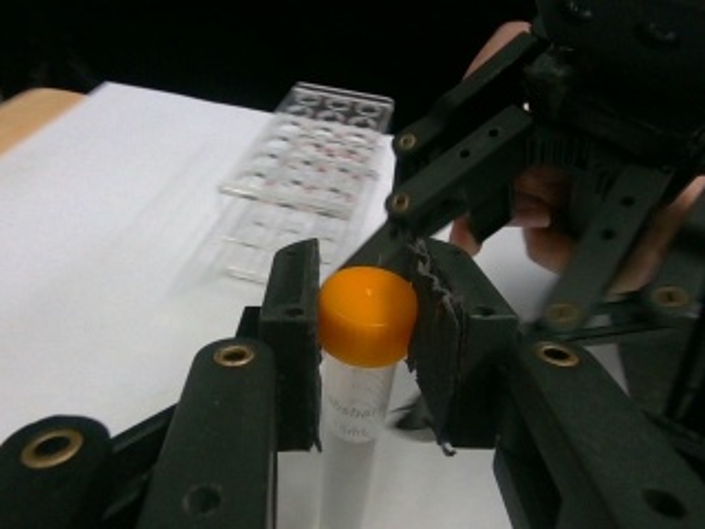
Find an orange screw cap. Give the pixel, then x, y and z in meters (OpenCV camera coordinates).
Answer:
(366,316), at (0.003, 0.010, 0.093)

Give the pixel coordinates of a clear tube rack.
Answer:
[307, 175]

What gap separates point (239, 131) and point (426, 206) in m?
0.36

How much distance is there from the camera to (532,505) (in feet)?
0.22

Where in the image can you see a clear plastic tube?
(353,435)

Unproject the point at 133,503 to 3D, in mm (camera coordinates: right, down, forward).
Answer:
(-30, 32, 62)

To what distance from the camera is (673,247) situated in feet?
0.40

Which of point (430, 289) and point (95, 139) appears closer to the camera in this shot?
point (430, 289)

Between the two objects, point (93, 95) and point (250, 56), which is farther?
point (250, 56)

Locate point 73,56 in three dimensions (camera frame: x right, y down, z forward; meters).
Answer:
(-0.763, -0.570, 1.246)

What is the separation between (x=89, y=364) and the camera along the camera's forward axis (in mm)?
258

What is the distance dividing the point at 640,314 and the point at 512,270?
0.25 metres

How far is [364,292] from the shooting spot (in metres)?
0.10

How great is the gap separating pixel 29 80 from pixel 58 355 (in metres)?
1.32

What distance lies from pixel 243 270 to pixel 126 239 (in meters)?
0.09

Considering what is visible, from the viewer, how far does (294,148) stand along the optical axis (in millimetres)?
319

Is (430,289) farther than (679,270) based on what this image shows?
No

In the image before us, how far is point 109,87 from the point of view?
1.633 ft

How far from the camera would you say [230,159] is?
42.6 cm

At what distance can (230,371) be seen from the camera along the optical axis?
6.8 cm
